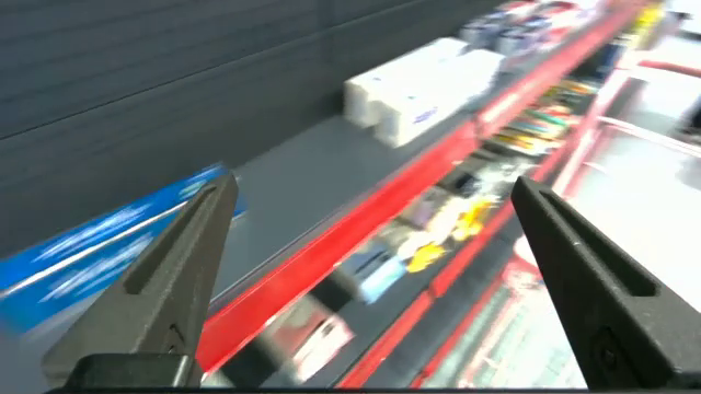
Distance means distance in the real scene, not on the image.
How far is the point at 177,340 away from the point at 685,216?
2.205 m

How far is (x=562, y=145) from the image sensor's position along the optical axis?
1137 millimetres

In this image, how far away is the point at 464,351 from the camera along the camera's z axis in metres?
1.152

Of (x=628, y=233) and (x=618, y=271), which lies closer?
(x=618, y=271)

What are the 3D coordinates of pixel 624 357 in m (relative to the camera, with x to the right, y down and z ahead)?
(0.059, 0.033, 0.076)

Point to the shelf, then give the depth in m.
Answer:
(330, 235), 0.343 m

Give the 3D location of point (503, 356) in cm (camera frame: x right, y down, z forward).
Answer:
(49.0, 49.1, 114.6)

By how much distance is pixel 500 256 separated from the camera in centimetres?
130.7

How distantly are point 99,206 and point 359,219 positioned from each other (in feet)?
0.911

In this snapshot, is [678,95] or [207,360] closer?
[207,360]

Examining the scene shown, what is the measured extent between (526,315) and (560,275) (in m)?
1.327

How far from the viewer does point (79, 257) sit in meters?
0.273

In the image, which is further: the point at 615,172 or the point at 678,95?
the point at 678,95

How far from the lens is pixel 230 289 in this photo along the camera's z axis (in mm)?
293

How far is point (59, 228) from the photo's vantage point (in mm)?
359

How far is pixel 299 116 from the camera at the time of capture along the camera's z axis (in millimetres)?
497

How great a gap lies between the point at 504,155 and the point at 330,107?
691 mm

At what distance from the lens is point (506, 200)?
3.089ft
